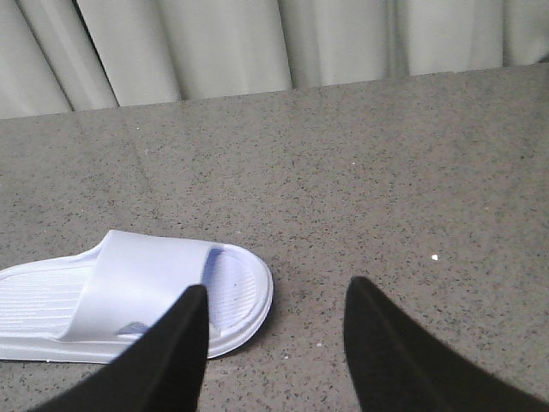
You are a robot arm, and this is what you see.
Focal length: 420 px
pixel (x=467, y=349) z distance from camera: 0.273 m
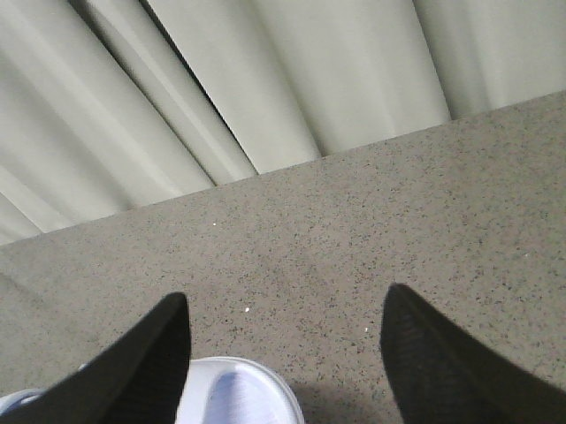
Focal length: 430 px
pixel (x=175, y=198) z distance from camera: 0.676 m
